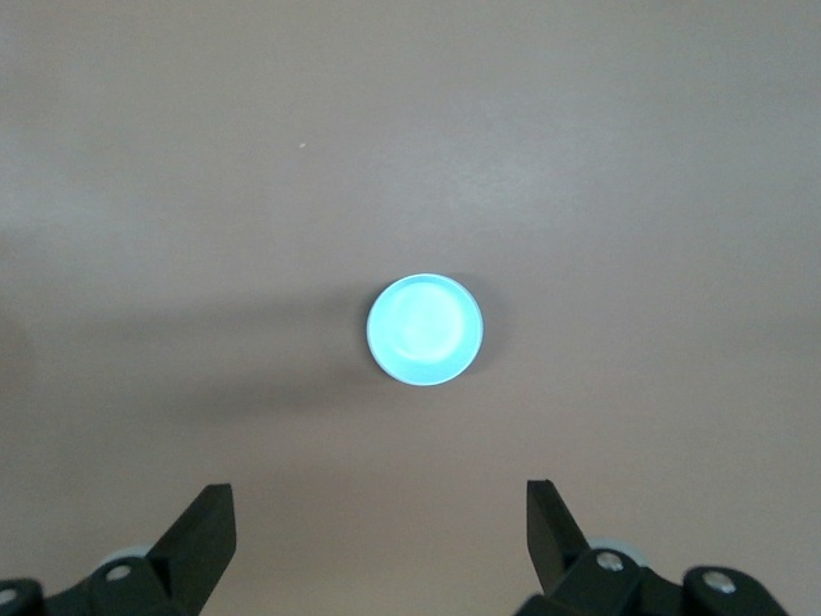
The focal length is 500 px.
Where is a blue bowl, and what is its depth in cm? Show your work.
Pixel: (426, 317)
Edge pixels: (367, 329), (482, 329)
Apparent span = 482 - 367 = 115 px
Physical span ≈ 12.6 cm
Distance from the camera = focal length * physical span / apparent span = 500 * 12.6 / 115 = 54.8 cm
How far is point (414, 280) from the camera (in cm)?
54.2
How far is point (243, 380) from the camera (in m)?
0.575
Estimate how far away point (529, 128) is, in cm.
53.4
